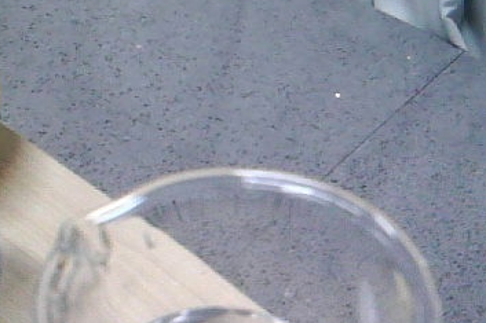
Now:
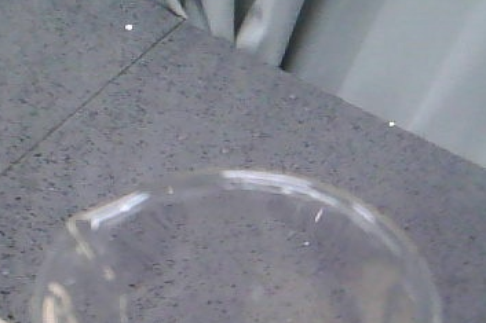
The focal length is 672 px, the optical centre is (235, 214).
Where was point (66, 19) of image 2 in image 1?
[347, 49]
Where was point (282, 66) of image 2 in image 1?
out of view
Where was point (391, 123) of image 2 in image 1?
out of view
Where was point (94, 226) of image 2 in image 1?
moved
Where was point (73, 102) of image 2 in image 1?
[362, 130]
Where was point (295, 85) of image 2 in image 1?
out of view
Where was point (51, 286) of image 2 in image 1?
moved
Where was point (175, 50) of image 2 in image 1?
[458, 82]
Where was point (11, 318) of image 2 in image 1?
out of view
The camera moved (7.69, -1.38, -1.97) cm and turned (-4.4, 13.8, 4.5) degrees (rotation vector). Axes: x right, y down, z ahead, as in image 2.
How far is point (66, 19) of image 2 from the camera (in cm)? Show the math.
In image 1: (347, 49)
Lens distortion: small
With the camera's turn undone = (347, 49) rotated by (4.4, -13.8, -4.5) degrees = (169, -7)
Parallax in x = 169 - 66 = 103 px
Pixels from centre = 169 - 235 = -66 px
Depth = (focal length · move right - pixels from centre · move ahead) / parallax = (672 · 7.69 - (-66) · (-1.97)) / 103 = (5167.68 - 130.02) / 103 = 5037.66 / 103 = 48.9 cm
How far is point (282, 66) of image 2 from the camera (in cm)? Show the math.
In image 1: out of view, so can't triangulate
Estimated depth ≈ 55.4 cm
